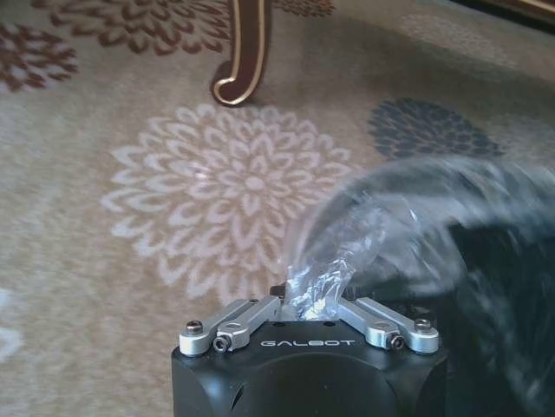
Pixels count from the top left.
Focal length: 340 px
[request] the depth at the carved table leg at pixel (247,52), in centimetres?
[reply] I'd estimate 59.8 centimetres.
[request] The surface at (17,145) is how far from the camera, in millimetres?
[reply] I'd estimate 504 millimetres.
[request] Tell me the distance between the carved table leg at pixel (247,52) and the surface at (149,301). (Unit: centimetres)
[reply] About 44.3 centimetres.
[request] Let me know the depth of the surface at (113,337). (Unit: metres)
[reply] Its depth is about 0.383 metres.
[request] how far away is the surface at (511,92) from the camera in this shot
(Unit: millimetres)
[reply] It's about 1077 millimetres away.
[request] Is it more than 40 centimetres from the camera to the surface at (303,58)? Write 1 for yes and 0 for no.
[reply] 1
